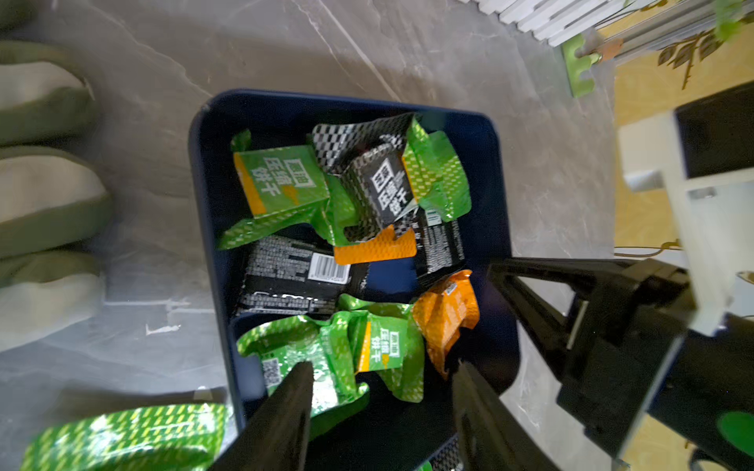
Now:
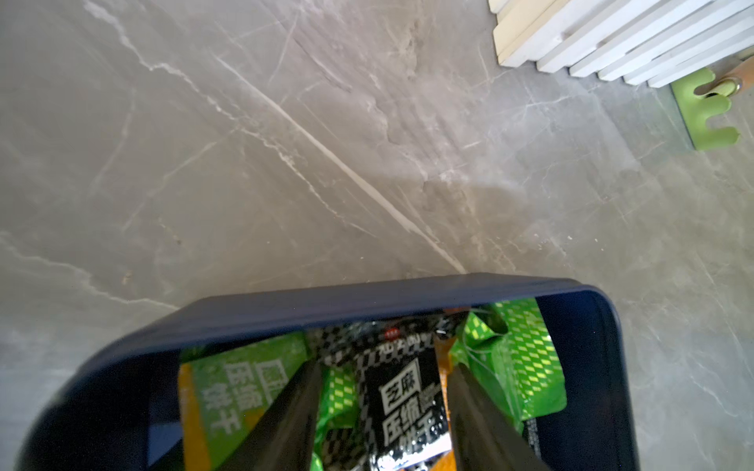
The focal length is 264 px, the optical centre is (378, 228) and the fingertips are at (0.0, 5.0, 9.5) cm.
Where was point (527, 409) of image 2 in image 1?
[449, 209]
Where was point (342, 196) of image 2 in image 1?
[350, 62]
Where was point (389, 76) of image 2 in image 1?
out of view
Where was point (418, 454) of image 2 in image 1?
[401, 211]
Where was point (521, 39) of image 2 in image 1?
out of view
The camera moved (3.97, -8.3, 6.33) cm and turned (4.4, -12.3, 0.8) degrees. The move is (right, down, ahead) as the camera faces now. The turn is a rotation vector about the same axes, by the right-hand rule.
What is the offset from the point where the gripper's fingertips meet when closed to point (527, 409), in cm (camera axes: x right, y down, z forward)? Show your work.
Match in image 1: (449, 209)
Lens distortion: small
Without the rotation = (449, 209) rotated by (-4.4, 12.3, -0.8) degrees = (514, 227)
Disparity in y = 227 - 409 = -182 px
Pixels from centre = 227 - 228 = -1 px
Depth = (focal length × move down - pixels from centre × move ahead) / disparity = (264 × (-8.3) - (-1) × 6.33) / (-182) = (-2191.2 - (-6.33)) / (-182) = -2184.87 / (-182) = 12.0 cm
Right of the camera ≈ 6.8 cm
Down from the camera ≈ 7.7 cm
Offset = (right, down, depth) - fingertips = (6.8, 7.7, 12.0) - (0.0, 5.0, 9.5) = (6.8, 2.7, 2.5) cm
Between the fingers? no
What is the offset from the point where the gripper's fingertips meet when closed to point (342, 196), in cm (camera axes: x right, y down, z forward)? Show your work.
Match in image 1: (350, 62)
Lens distortion: small, but non-square pixels can throw off triangulation
Depth ≈ 13.7 cm
Right of the camera ≈ -1.9 cm
Down from the camera ≈ -1.5 cm
Offset = (right, down, depth) - fingertips = (-1.9, -1.5, 13.7) - (0.0, 5.0, 9.5) = (-1.9, -6.5, 4.2) cm
Between the fingers? no
